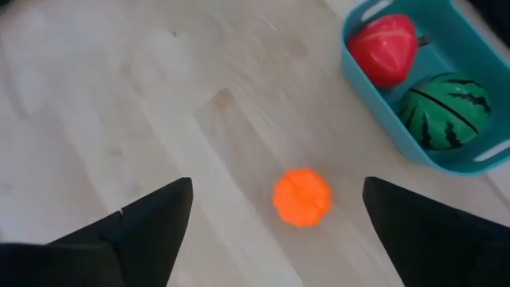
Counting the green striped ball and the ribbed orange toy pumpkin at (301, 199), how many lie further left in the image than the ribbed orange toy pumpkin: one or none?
none
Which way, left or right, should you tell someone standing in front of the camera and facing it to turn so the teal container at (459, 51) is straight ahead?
left
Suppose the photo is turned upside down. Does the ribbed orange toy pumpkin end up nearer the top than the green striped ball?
yes
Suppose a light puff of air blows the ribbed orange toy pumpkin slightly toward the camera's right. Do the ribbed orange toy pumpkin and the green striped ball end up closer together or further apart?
closer together
